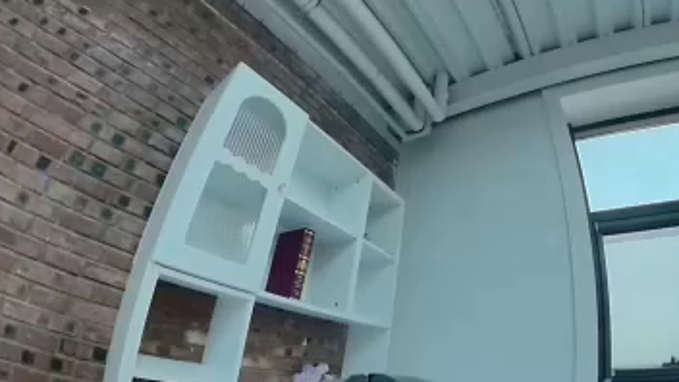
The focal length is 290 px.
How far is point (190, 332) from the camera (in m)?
0.88
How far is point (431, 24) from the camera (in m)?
1.49
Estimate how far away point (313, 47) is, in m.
1.34
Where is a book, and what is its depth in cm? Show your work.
Position in the image: (294, 247)
Edge pixels: (283, 296), (298, 230)
Span in pixels = √((298 - 283)² + (296 - 230)²) = 68 px
Physical span ≈ 24.4 cm
Distance = focal length × physical span / span in pixels = 290 × 24.4 / 68 = 104.1 cm
